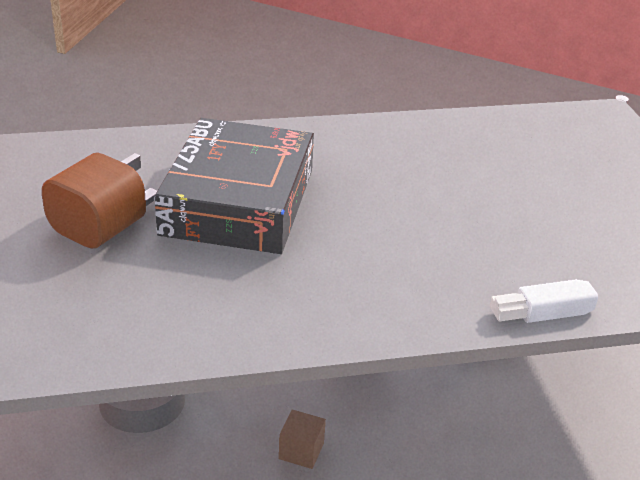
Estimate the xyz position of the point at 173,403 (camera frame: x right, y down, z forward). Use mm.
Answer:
(-89, 99, 578)

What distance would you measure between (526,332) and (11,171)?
0.31m

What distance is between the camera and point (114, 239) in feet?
1.69

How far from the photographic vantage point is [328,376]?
1.471 ft

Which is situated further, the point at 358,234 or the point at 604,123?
the point at 604,123

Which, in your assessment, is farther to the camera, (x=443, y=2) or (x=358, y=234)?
(x=443, y=2)

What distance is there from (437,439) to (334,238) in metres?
0.15

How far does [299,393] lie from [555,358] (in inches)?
6.99

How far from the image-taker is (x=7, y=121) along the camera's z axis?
3.15 meters

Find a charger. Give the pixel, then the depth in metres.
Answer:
[96,198], 0.487 metres

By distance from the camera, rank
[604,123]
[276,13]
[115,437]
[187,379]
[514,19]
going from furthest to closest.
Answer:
[276,13]
[514,19]
[604,123]
[115,437]
[187,379]

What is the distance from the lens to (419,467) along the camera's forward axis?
22.28 inches

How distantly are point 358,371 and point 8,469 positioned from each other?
232 millimetres

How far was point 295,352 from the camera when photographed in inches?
17.72

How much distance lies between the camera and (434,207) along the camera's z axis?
0.55m

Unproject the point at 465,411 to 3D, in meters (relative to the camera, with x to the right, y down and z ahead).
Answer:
(0.092, 0.108, 0.604)

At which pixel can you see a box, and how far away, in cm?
(235, 185), 51.2 cm

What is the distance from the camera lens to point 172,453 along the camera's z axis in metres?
0.56

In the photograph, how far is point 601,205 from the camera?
563mm
